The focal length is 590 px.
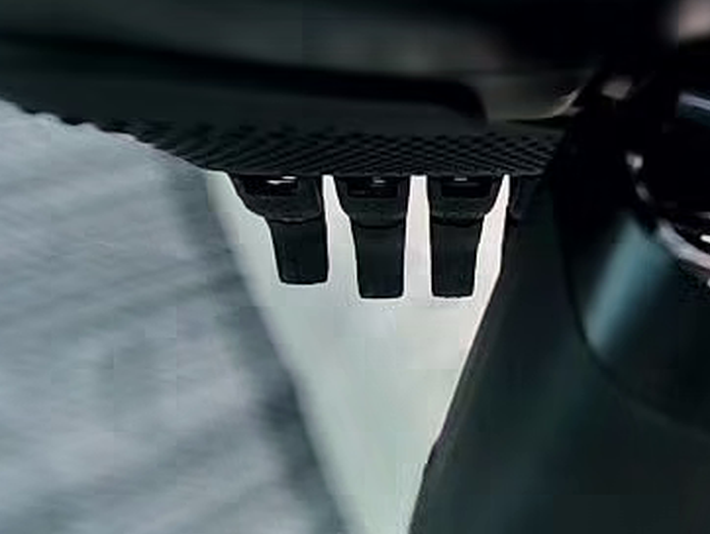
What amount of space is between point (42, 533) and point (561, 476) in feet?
2.119

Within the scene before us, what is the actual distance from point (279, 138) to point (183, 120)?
0.045 ft

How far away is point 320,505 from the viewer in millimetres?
639

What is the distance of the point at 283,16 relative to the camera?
0.173 feet

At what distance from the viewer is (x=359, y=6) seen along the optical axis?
0.051 metres

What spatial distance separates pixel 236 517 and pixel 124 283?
261 mm

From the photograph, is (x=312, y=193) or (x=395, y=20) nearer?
(x=395, y=20)

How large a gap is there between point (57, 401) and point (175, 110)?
0.635 metres

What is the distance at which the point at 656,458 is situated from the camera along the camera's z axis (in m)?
0.060

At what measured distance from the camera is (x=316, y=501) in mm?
639

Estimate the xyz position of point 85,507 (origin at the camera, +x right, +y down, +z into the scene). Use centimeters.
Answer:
(-24.1, 21.9, 60.9)

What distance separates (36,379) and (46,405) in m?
0.026

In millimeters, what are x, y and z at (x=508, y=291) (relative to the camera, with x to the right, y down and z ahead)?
(20, 3, 73)

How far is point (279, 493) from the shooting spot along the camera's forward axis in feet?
2.087

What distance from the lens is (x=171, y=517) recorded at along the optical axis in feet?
2.025

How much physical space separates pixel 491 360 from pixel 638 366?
0.022 meters

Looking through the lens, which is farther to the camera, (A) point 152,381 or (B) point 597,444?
(A) point 152,381

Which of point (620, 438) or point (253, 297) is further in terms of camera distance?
point (253, 297)

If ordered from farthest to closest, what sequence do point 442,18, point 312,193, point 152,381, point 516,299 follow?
point 152,381 → point 312,193 → point 516,299 → point 442,18

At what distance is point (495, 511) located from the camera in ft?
0.248

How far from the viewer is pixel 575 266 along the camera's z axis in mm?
61

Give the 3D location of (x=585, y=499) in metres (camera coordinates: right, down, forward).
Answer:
(0.026, 0.027, 0.066)

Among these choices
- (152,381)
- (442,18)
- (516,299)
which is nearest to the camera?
(442,18)
